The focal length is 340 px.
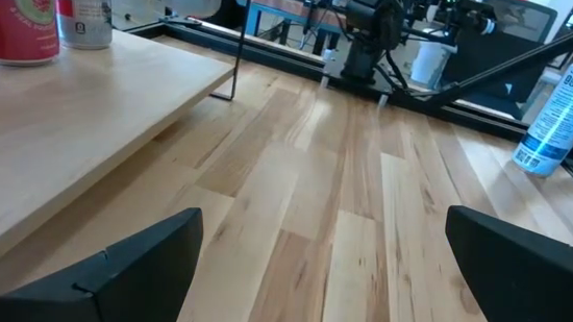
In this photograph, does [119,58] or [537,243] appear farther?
[119,58]

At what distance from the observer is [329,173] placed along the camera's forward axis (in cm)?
35.6

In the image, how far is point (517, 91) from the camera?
7.027ft

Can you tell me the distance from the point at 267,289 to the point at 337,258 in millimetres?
63

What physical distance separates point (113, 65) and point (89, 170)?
17.8 centimetres

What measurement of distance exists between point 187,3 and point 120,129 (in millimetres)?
145

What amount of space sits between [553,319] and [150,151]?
311 mm

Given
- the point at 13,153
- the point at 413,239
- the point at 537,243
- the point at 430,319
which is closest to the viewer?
the point at 537,243

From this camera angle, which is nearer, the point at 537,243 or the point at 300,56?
the point at 537,243

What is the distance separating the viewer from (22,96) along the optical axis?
0.259 meters

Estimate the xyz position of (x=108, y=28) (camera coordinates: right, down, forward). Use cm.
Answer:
(-19.1, -14.3, 36.9)

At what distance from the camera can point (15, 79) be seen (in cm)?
27.6

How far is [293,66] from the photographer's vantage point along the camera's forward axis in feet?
2.016

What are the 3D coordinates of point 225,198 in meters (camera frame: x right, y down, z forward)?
(-0.051, 0.032, 0.285)

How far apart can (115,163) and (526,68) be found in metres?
0.603

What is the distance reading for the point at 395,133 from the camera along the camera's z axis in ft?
1.607

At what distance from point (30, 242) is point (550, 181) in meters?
0.601

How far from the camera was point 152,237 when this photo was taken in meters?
0.083

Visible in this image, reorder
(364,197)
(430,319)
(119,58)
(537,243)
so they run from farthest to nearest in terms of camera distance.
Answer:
(119,58) > (364,197) > (430,319) > (537,243)

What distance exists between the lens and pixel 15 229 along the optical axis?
0.165 meters

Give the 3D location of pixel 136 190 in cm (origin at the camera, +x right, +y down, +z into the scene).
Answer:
(-11.8, 2.3, 26.9)

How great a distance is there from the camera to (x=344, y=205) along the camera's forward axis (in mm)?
314
